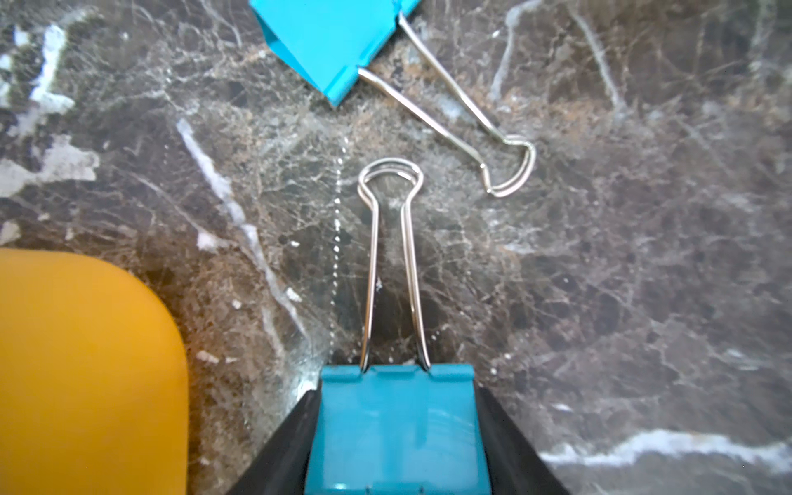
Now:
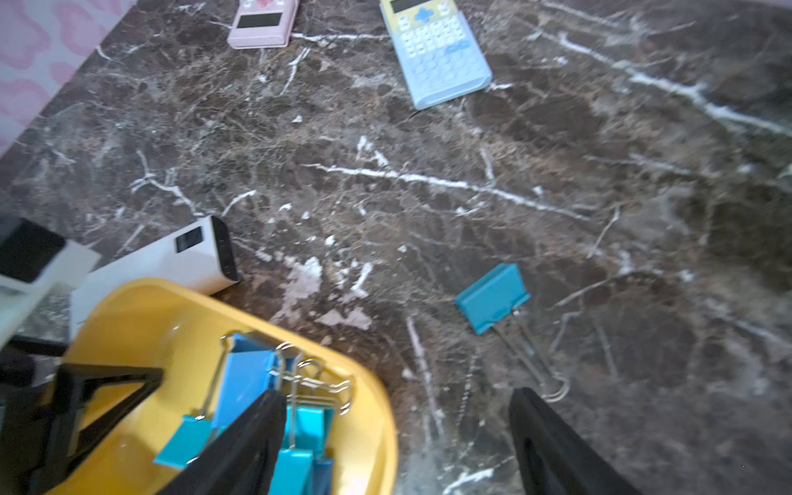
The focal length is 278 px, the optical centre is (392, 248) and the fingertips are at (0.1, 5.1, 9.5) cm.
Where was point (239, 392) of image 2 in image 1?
out of view
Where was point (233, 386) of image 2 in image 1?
out of view
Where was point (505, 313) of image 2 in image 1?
[382, 38]
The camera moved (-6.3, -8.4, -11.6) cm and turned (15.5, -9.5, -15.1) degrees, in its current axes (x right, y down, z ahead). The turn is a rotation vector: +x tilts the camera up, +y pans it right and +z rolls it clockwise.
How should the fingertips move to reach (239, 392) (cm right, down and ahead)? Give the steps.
Match in image 1: out of view, so can't triangulate
Estimated depth ≈ 20.0 cm
Right of the camera ≈ -11.0 cm
Down from the camera ≈ 9.7 cm
Offset = (right, down, depth) − fingertips = (-11.0, 9.7, 20.0) − (0.1, 5.1, 9.5) = (-11.1, 4.6, 10.5) cm
Between the fingers? no
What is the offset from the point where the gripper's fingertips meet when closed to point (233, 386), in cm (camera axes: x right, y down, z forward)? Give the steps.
Match in image 1: out of view, so can't triangulate
Estimated depth ≈ 19.9 cm
Right of the camera ≈ -11.4 cm
Down from the camera ≈ 9.2 cm
Offset = (right, down, depth) − fingertips = (-11.4, 9.2, 19.9) − (0.1, 5.1, 9.5) = (-11.5, 4.1, 10.4) cm
Between the fingers? no
